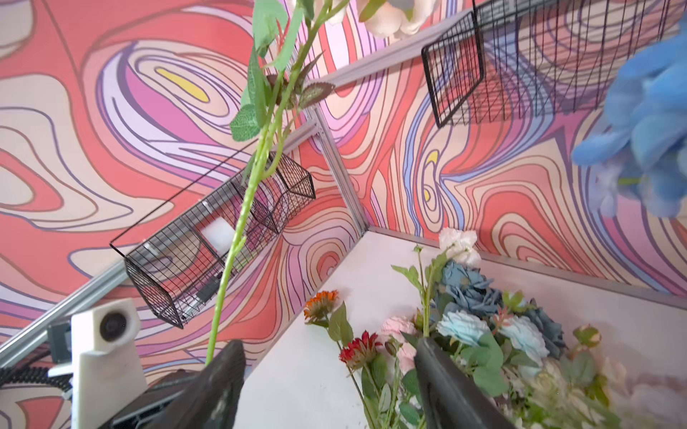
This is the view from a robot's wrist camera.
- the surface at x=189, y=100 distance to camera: 513 millimetres
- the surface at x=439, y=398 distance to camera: 78 millimetres
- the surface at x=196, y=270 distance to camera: 546 millimetres
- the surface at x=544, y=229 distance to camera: 471 millimetres
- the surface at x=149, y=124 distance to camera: 475 millimetres
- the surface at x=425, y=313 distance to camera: 414 millimetres
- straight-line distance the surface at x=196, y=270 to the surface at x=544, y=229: 733 millimetres
